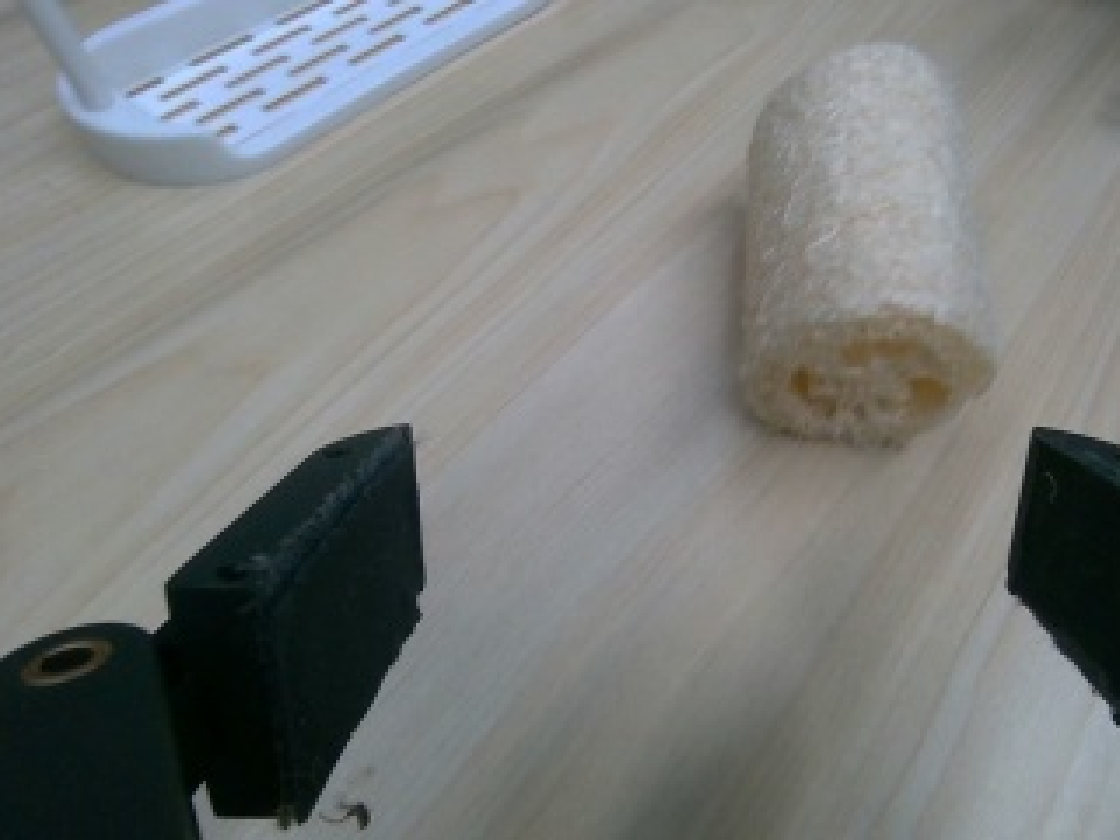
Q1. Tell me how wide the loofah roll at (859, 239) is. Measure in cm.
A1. roughly 4.2 cm

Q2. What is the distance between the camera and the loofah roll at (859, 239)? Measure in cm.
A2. roughly 13.7 cm

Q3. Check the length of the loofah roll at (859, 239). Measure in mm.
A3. roughly 86 mm

